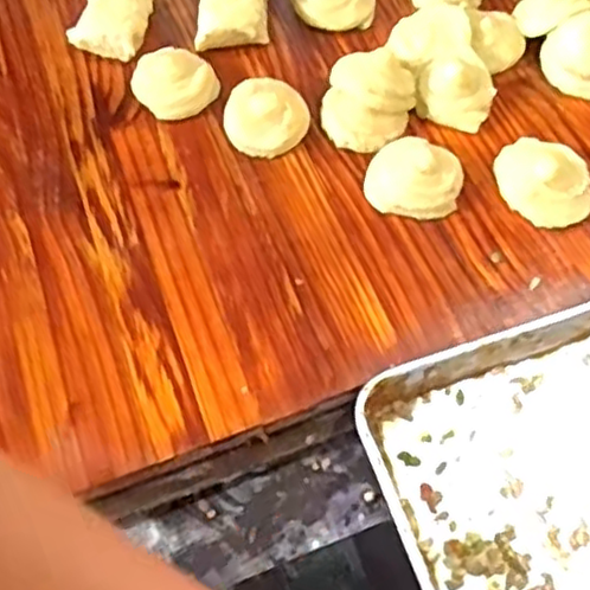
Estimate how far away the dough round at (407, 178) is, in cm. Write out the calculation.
Edge pixels: (364, 178), (464, 178)
Actual size: about 9.1 cm
Size in the image = 464 - 364 = 100 px
Focal length: about 770 px
Distance from the camera = focal length * actual size / size in the image = 770 * 9.1 / 100 = 70.1 cm
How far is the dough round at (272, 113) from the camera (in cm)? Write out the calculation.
Edge pixels: (222, 118), (311, 118)
Actual size: about 8.5 cm
Size in the image = 311 - 222 = 89 px
Distance from the camera = focal length * actual size / size in the image = 770 * 8.5 / 89 = 73.5 cm
